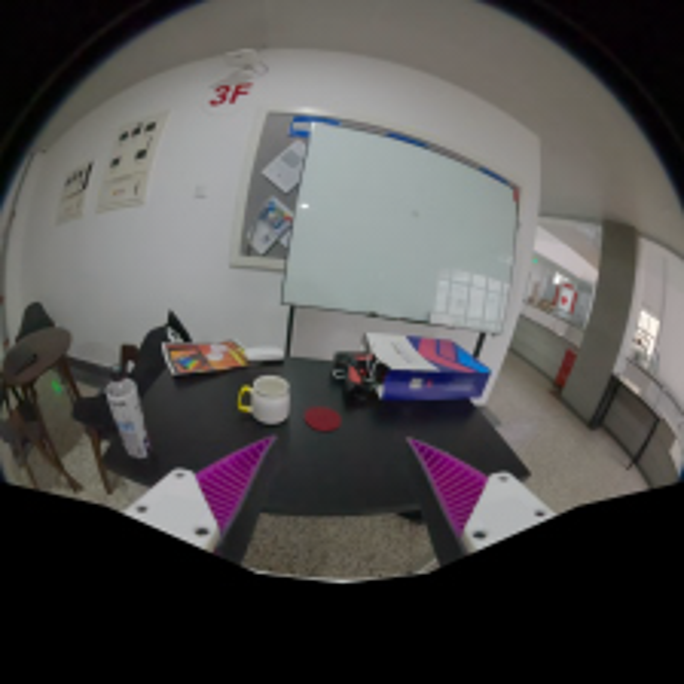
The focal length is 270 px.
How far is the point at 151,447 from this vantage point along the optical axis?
15.97 inches

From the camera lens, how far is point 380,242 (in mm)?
1128

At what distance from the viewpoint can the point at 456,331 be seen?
1.760 metres

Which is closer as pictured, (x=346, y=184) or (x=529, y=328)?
(x=346, y=184)

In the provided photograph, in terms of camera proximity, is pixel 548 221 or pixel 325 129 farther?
pixel 548 221

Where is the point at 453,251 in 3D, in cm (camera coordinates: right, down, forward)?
(54.7, -43.9, 118.6)

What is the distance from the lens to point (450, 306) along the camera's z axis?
4.128ft

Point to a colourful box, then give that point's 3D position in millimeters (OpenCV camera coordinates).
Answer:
[429,361], at (290, 70, 861)

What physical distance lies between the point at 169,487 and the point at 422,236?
4.203 ft

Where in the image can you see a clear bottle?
(126, 419)

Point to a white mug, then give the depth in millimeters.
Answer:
(267,398), 550 millimeters

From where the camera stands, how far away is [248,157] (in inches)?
47.21

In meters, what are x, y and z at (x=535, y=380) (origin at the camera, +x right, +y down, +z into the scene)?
(2.993, 0.606, 3.291)

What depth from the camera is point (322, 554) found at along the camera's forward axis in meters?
0.902

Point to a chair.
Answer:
[50, 349]

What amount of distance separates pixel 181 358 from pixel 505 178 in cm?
197.2

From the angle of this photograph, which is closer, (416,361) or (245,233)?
(416,361)

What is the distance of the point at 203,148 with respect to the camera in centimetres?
112.9

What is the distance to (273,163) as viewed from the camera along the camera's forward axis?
1240mm

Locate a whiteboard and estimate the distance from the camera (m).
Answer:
[398, 224], 1.116 m

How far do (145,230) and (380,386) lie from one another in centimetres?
170.6

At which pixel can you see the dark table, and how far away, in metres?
(367, 459), 0.532 metres

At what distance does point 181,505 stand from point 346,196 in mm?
1204
